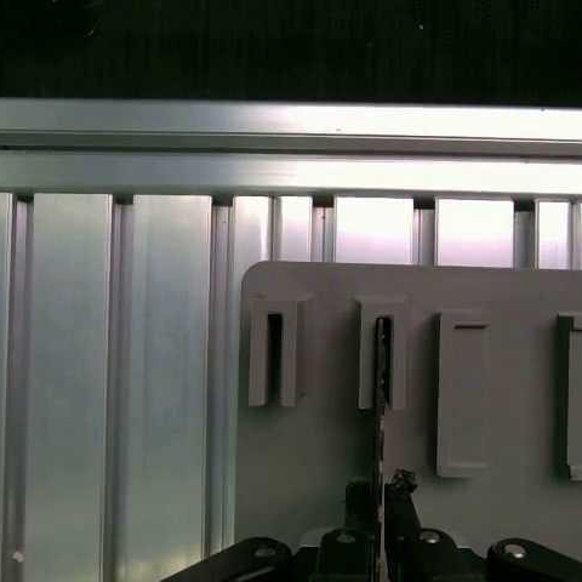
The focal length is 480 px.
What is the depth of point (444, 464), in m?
0.17
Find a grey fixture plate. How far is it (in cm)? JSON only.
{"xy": [548, 421], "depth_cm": 18.0}
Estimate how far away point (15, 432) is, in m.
0.19
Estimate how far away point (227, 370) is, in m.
0.18
